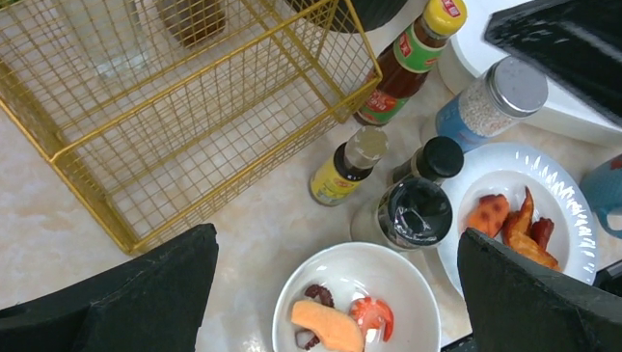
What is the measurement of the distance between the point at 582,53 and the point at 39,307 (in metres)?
0.21

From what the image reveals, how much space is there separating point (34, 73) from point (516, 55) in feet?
1.47

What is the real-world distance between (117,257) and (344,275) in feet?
0.73

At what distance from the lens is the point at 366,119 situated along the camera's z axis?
47.2 cm

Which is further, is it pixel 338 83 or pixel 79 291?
pixel 338 83

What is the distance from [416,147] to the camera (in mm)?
498

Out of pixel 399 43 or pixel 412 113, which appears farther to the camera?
pixel 412 113

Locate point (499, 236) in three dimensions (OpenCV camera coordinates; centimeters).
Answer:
(21.9, 7.1, 47.0)

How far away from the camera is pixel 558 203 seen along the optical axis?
48.0 cm

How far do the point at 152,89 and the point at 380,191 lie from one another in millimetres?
271

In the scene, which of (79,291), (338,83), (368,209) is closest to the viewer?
(79,291)

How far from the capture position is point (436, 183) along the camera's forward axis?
368mm

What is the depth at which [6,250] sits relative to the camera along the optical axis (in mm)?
388

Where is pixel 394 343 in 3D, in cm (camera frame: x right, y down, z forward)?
(8.5, 16.9, 41.1)

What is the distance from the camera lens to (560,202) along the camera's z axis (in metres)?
0.48

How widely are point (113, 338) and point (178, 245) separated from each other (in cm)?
4.1

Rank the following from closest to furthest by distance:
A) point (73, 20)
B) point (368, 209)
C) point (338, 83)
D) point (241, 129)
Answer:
point (73, 20)
point (368, 209)
point (241, 129)
point (338, 83)

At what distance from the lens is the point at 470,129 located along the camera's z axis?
0.42 meters

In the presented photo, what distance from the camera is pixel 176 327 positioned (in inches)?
4.54

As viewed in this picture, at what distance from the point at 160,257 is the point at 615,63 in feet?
0.63

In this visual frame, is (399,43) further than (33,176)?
No

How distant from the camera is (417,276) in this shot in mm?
383

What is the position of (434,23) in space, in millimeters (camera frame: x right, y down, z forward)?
(96, -119, 321)
